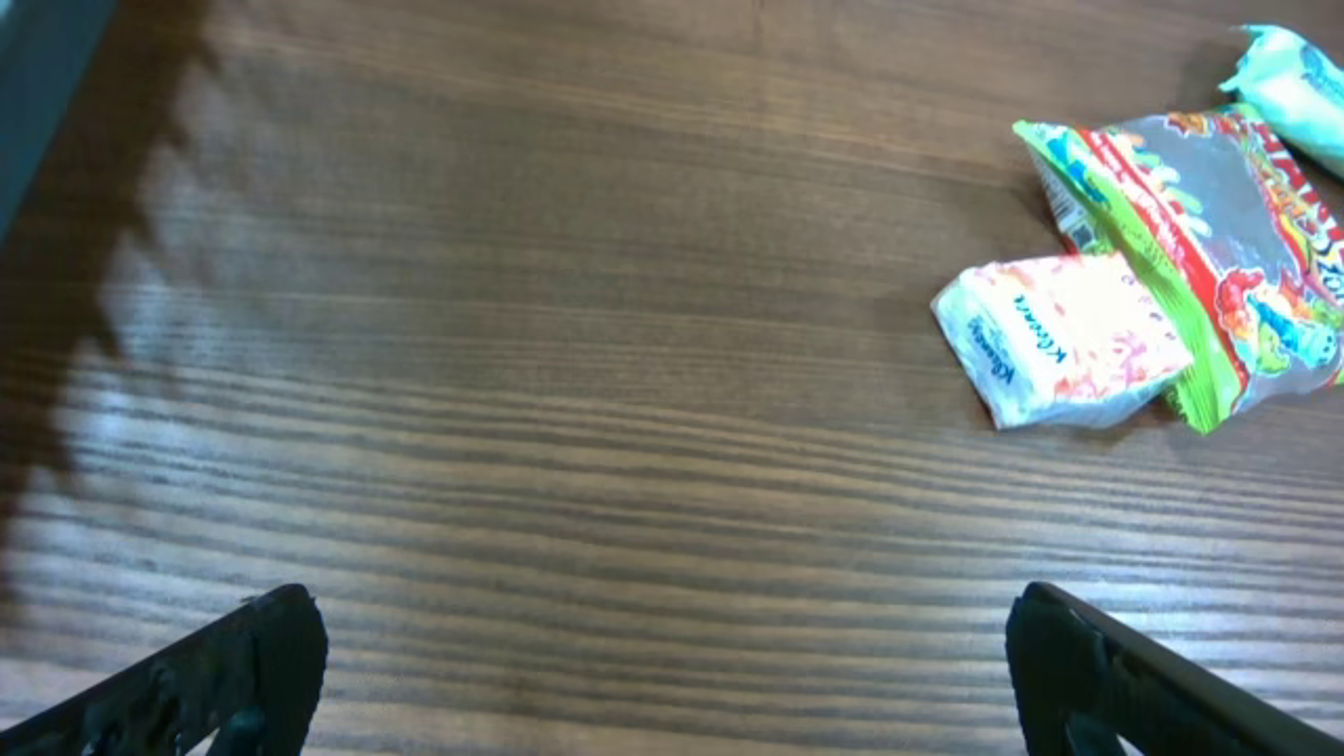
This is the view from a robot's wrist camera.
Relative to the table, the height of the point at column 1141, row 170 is forty-one millimetres.
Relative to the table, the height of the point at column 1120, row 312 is thirty-two millimetres.
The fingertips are one hundred three millimetres off the table.
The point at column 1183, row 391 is twenty-five millimetres above the table.
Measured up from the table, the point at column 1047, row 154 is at thirty millimetres.
